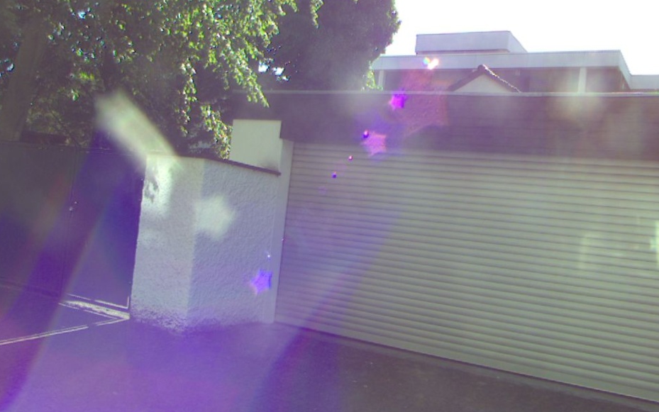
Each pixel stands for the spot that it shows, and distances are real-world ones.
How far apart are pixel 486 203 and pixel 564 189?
2.63 feet

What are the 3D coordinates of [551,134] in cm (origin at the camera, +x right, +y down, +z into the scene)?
(218, -68, 705)

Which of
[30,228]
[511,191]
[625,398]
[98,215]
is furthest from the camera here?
[30,228]

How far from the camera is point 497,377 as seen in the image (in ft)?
23.9

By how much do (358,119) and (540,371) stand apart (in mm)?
3263

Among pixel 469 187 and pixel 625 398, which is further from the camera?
pixel 469 187

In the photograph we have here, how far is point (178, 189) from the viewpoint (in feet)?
24.4

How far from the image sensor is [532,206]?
24.3ft

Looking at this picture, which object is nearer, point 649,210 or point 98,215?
point 649,210

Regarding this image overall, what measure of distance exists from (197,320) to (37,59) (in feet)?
15.4

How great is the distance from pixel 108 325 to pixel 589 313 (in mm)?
4967

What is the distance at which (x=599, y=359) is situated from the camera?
22.8 feet

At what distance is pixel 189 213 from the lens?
7.33 metres

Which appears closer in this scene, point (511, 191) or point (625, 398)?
point (625, 398)

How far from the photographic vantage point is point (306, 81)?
1833 centimetres

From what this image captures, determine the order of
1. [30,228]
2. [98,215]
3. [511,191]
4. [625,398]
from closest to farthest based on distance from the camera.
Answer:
[625,398] < [511,191] < [98,215] < [30,228]

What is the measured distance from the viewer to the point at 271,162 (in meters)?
8.66

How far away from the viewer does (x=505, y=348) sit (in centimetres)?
742

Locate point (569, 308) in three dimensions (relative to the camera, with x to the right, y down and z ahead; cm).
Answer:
(241, 99, 717)

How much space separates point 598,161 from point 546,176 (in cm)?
51

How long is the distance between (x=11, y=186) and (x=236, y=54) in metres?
3.35

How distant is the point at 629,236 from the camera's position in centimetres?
698

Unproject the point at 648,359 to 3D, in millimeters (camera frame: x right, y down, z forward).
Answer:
(3021, 1407, 6796)
